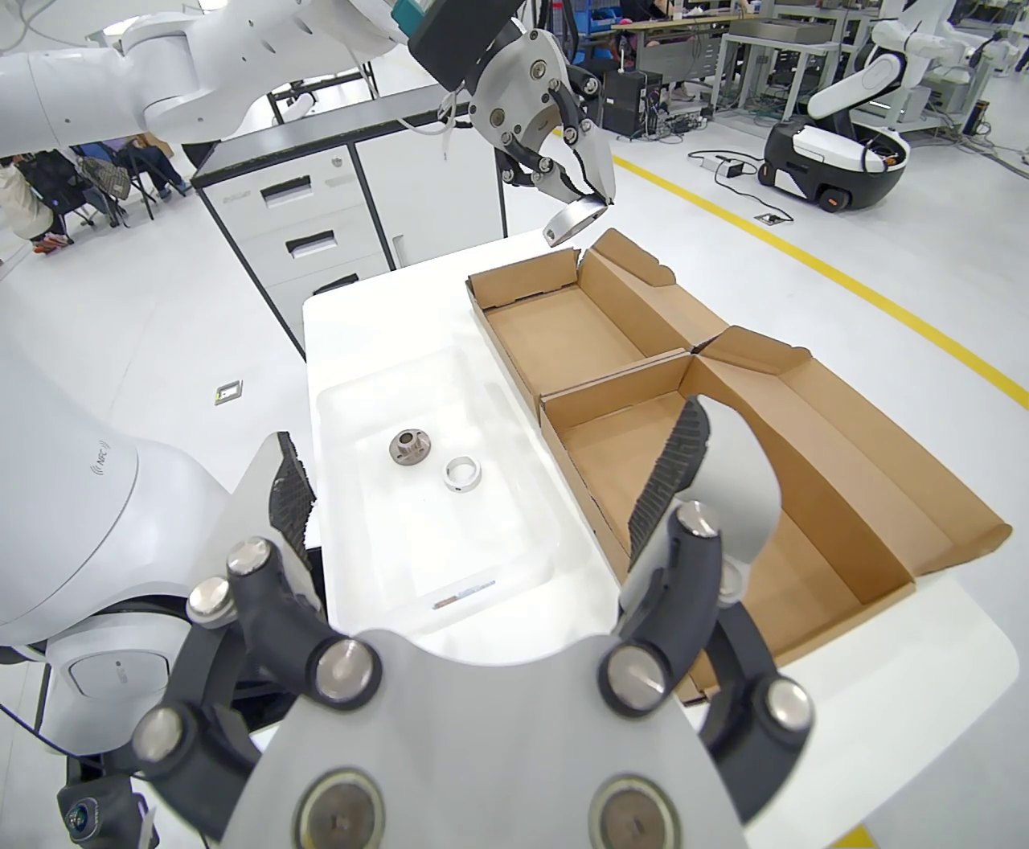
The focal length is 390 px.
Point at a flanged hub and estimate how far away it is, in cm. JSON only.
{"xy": [409, 446], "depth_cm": 50.6}
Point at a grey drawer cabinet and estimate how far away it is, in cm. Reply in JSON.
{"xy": [313, 216], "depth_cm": 99.0}
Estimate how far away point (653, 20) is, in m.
3.050
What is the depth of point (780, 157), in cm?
216.1
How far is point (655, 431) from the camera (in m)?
0.501
